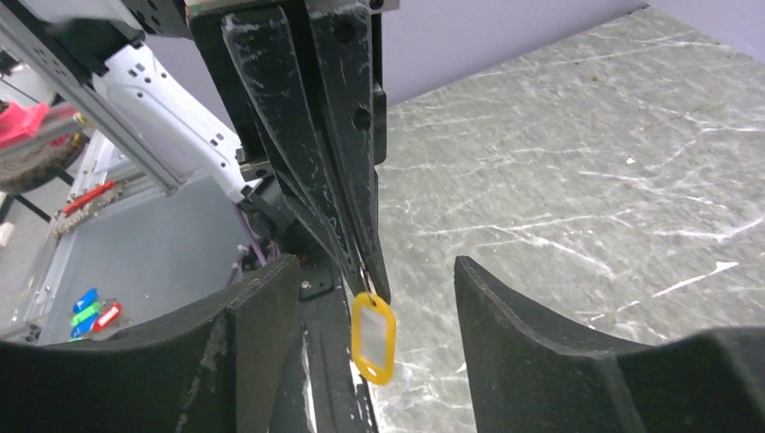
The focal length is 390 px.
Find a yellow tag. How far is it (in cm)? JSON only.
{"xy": [373, 319], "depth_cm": 16.6}
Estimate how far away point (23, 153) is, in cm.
113.6
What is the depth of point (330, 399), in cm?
44.5
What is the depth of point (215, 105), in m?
0.709
